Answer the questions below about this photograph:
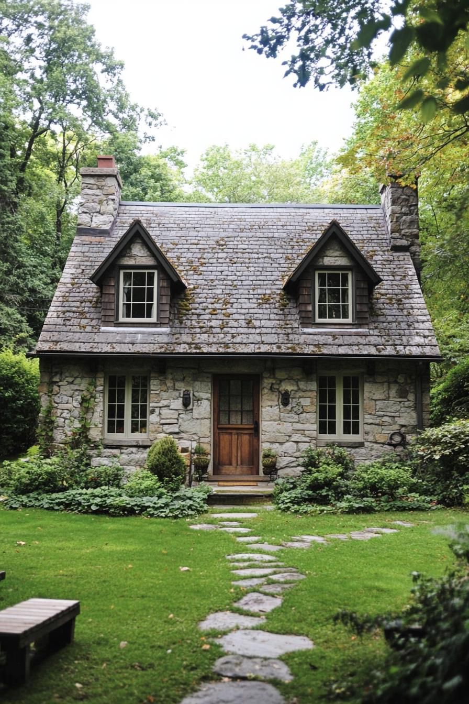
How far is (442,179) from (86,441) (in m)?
9.03

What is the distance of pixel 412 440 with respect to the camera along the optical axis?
12.5 meters

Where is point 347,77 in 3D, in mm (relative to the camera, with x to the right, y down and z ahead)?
(1186, -2881, 6453)

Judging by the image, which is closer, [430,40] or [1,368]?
[430,40]

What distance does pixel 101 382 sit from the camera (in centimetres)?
1306

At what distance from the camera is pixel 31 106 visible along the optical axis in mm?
25766

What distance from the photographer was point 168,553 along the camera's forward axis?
7461mm

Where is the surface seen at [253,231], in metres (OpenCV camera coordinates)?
(0.47, -3.05, 15.52)

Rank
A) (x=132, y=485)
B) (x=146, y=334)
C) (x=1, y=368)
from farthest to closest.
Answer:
1. (x=1, y=368)
2. (x=146, y=334)
3. (x=132, y=485)

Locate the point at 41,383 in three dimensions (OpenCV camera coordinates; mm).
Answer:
(-4108, 674, 13070)

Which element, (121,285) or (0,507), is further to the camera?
(121,285)

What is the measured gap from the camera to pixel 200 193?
37406mm

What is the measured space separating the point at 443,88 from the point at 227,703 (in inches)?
144

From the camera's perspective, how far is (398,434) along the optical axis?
1294cm

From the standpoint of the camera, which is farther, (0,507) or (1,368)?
(1,368)

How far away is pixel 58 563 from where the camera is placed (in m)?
6.96

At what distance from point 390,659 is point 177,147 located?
34.3 meters

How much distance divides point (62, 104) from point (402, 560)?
24994 millimetres

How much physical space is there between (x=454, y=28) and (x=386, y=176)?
913 centimetres

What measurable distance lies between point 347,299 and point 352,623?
33.3 ft

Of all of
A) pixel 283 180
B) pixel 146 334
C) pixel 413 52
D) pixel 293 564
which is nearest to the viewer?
pixel 293 564

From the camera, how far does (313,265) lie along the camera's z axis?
13367 mm

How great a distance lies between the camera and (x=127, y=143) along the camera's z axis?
27141 millimetres
